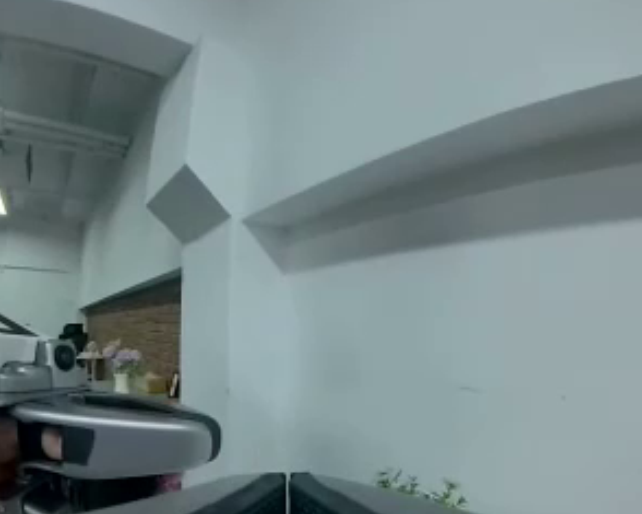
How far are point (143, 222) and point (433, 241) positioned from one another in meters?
1.823

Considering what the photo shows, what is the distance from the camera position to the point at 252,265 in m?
0.925

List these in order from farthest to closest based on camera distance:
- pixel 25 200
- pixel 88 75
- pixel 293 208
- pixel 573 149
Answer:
pixel 25 200 → pixel 88 75 → pixel 293 208 → pixel 573 149

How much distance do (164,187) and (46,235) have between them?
188.18 inches

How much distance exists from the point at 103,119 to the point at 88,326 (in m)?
3.159

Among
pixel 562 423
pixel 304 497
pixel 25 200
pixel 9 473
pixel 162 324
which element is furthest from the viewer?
pixel 25 200

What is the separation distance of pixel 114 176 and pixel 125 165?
0.467 m

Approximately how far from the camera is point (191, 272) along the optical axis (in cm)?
108.5

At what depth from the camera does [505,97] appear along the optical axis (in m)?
0.457

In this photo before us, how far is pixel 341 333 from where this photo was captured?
812 millimetres

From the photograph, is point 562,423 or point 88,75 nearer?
point 562,423

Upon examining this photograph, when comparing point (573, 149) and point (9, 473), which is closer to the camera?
point (9, 473)

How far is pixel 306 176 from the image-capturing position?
0.756 metres

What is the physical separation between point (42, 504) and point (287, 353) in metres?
0.840

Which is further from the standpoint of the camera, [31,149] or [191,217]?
[31,149]

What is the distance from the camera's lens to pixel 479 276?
1.959 ft

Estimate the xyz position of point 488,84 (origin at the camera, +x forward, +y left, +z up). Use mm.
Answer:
(480, -260, 274)

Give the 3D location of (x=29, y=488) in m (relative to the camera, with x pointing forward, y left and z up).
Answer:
(0.118, 0.166, -0.125)

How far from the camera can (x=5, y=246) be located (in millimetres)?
3692

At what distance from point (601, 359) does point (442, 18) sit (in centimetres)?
65.1

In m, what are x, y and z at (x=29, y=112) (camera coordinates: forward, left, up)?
(2.371, 2.623, 1.452)

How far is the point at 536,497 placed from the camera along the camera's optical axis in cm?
43.6

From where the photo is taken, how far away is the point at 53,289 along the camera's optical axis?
4.045 m
